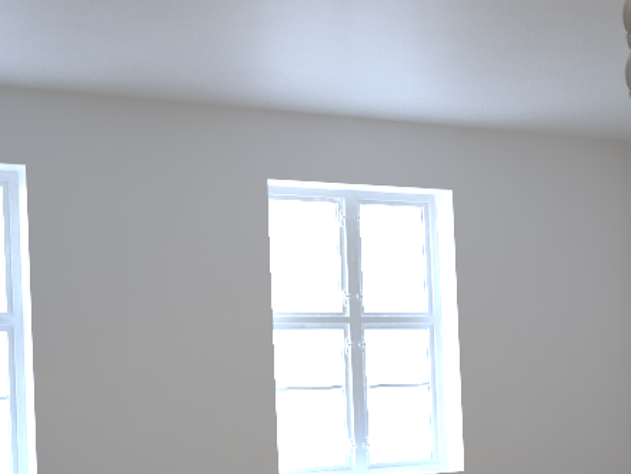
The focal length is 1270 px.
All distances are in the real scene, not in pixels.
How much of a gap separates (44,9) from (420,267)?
124 inches

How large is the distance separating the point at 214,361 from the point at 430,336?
1.51 m

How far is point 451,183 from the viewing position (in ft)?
25.4

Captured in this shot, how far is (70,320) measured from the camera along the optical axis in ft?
21.9

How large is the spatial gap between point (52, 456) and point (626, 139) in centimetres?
417

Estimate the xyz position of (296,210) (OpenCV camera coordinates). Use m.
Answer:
(-0.11, -0.15, 7.58)

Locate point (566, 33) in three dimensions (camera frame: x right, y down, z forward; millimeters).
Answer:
(1161, -941, 5912)

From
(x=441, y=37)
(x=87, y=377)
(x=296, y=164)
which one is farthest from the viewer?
(x=296, y=164)

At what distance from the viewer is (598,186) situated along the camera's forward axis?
8.22 m

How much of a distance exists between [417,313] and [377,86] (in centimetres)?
161

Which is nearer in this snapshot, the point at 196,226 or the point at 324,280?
the point at 196,226

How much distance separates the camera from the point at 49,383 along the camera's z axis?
6.59 m

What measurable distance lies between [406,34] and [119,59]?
1.38 m

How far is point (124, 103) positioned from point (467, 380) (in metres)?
2.55

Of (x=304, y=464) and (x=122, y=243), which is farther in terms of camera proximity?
(x=304, y=464)

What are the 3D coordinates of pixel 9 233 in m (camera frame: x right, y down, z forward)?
(-1.58, -0.01, 6.85)

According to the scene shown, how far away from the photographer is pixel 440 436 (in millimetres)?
7710

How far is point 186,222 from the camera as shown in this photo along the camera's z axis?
23.0 feet

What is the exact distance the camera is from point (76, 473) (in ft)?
21.6

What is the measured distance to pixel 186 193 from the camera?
704 cm

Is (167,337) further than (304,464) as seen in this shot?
No

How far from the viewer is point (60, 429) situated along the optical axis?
6579mm

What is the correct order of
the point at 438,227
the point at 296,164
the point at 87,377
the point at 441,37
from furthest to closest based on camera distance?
the point at 438,227
the point at 296,164
the point at 87,377
the point at 441,37
